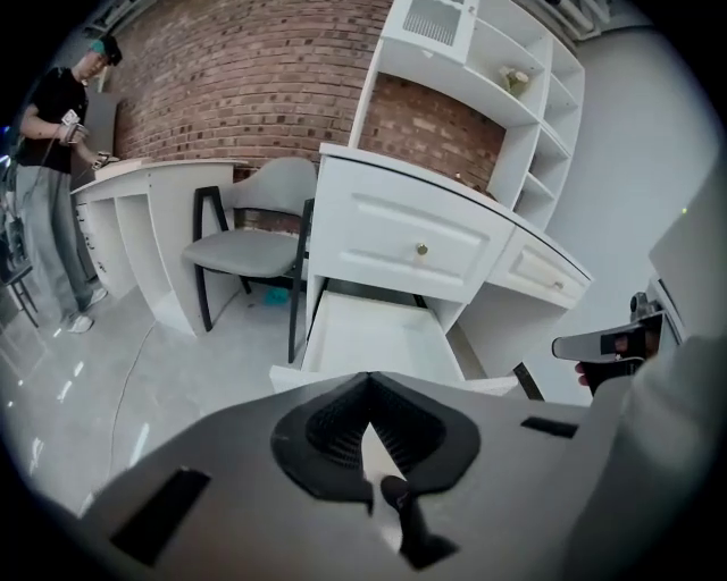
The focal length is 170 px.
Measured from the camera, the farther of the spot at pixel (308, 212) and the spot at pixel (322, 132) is the spot at pixel (322, 132).
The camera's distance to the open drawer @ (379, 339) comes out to 478 millimeters.
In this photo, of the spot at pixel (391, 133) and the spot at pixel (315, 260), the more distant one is the spot at pixel (391, 133).
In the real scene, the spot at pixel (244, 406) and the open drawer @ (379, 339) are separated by 442 millimeters, point to point.
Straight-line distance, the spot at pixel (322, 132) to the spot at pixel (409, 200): 773 millimeters.
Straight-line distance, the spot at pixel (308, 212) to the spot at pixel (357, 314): 332 millimeters.
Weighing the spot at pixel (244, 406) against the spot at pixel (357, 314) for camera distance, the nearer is the spot at pixel (244, 406).
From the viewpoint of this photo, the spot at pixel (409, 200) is 261 millimeters away.
